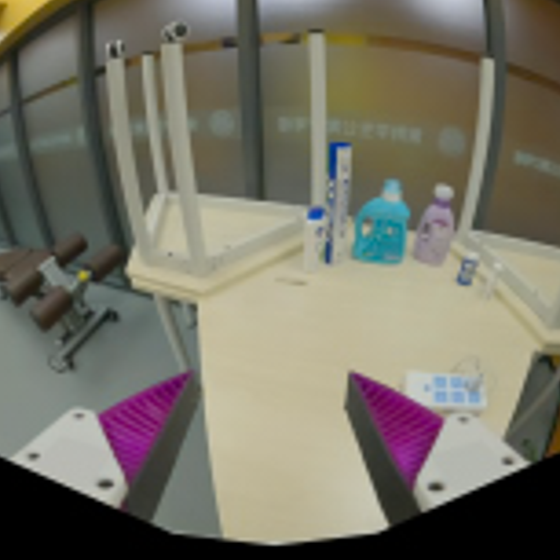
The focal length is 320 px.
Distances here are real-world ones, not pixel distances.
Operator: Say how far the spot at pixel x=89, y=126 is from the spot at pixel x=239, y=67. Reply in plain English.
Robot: Measured in 3D, the distance from the spot at pixel x=89, y=126 to the spot at pixel x=239, y=67 is 36.8 in.
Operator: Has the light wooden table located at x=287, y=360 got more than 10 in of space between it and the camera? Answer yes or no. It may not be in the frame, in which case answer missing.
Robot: yes
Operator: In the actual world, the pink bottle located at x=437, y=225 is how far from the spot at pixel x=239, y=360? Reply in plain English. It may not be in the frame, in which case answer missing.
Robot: The distance from the pink bottle located at x=437, y=225 to the spot at pixel x=239, y=360 is 29.2 in.
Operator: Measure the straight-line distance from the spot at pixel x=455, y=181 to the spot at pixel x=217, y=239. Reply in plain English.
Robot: The direct distance between the spot at pixel x=455, y=181 and the spot at pixel x=217, y=239 works out to 39.3 in.
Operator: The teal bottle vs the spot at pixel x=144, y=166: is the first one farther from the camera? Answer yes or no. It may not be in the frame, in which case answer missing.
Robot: no
